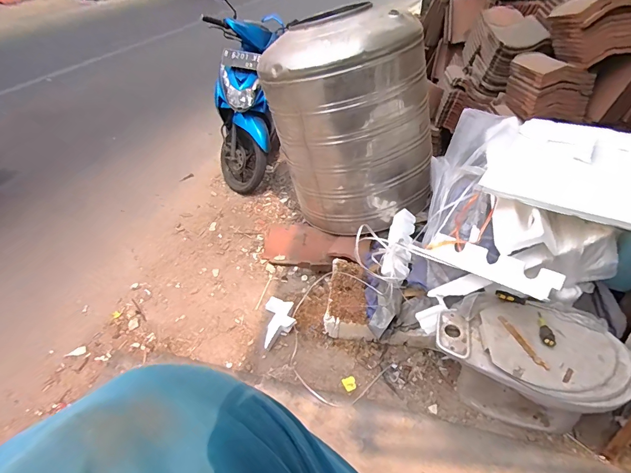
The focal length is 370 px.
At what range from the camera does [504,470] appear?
128.0 cm

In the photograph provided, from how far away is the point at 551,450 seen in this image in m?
1.333

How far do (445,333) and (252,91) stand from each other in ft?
6.073

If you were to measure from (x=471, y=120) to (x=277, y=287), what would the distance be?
1.344 m

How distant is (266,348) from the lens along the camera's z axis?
169.8cm

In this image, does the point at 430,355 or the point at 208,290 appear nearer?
the point at 430,355

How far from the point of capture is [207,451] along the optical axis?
0.155 meters

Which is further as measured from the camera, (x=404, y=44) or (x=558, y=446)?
(x=404, y=44)

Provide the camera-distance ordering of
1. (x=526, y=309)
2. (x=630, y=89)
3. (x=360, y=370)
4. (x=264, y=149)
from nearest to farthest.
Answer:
(x=526, y=309)
(x=360, y=370)
(x=630, y=89)
(x=264, y=149)

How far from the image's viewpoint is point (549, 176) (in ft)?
4.525

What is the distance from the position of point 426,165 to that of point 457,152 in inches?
9.22

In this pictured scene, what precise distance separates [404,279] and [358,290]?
22.5cm

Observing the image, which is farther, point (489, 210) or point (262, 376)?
point (262, 376)

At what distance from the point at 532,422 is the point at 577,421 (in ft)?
0.487

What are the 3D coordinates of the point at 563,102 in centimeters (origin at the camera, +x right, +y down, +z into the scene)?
(127.0, -68.7, 187.0)

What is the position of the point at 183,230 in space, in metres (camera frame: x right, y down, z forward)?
(-0.856, -0.039, 2.376)

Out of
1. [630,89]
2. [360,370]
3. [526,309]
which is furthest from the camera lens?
[630,89]

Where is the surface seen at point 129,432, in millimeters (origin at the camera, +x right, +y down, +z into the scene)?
(-75, 79, 147)

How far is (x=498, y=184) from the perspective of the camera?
1335 mm

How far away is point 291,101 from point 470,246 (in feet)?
3.393

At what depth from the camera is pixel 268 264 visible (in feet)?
6.874

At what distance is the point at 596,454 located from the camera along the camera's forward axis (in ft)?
4.322

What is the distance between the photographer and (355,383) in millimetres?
1565
